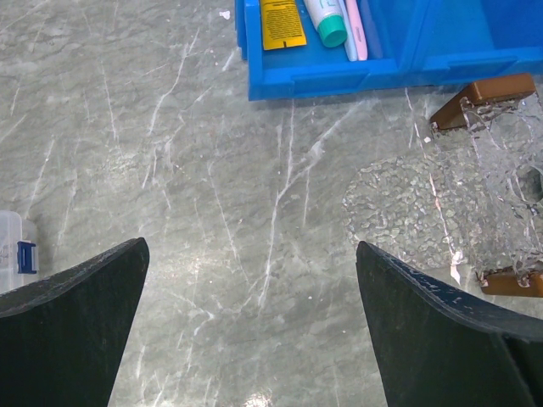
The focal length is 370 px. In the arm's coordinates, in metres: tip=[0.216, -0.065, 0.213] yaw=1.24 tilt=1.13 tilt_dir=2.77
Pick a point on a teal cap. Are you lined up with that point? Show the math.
Teal cap: pixel (333, 29)
Going straight down, the gripper lands at: (239, 275)
Offset right in the picture: about 0.087 m
Offset up in the picture: about 0.247 m
Picture right, in the arm's axes = (cos(yaw), sin(yaw)) = (cos(1.24), sin(1.24)) = (0.325, 0.946)
Picture up, in the arm's axes = (-sin(yaw), cos(yaw)) = (-0.946, 0.325)
Move = offset right * picture right + offset up * picture up = 0.087 * (0.325, 0.946) + 0.247 * (-0.946, 0.325) = (-0.205, 0.163) m
Goal = tip + move = (0.216, -0.065) + (-0.205, 0.163) = (0.011, 0.098) m
Length of the move = sqrt((-0.205)^2 + 0.163^2) = 0.262 m
Lined up (within 0.02 m)? 0.262 >= 0.02, so no
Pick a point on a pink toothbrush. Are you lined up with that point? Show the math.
Pink toothbrush: pixel (357, 29)
Going straight down, the gripper lands at: (239, 275)
Offset right in the picture: about 0.117 m
Offset up in the picture: about 0.259 m
Picture right, in the arm's axes = (cos(yaw), sin(yaw)) = (cos(1.24), sin(1.24)) = (0.325, 0.946)
Picture up, in the arm's axes = (-sin(yaw), cos(yaw)) = (-0.946, 0.325)
Move = offset right * picture right + offset up * picture up = 0.117 * (0.325, 0.946) + 0.259 * (-0.946, 0.325) = (-0.207, 0.195) m
Goal = tip + move = (0.216, -0.065) + (-0.207, 0.195) = (0.009, 0.130) m
Length of the move = sqrt((-0.207)^2 + 0.195^2) = 0.284 m
Lined up (within 0.02 m)? 0.284 >= 0.02, so no
